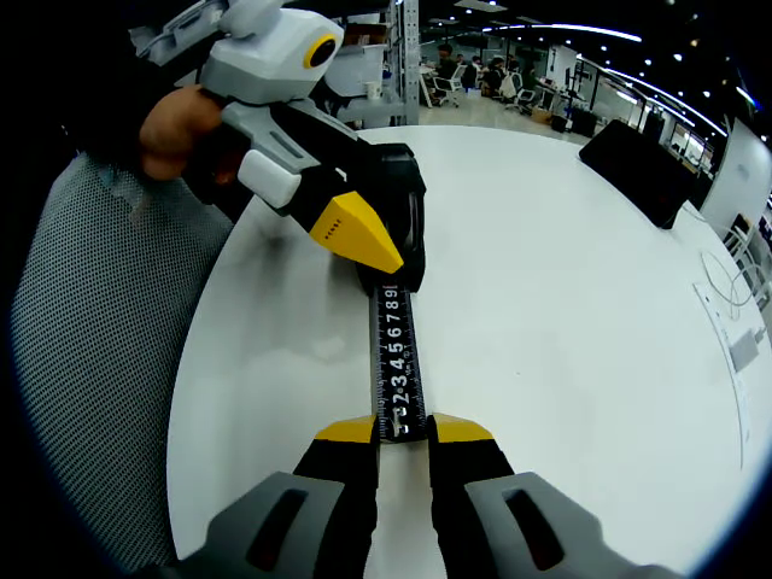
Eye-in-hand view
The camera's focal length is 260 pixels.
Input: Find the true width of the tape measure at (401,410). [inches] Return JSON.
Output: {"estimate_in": 0.9}
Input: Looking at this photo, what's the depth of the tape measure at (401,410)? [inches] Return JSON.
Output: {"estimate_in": 4.5}
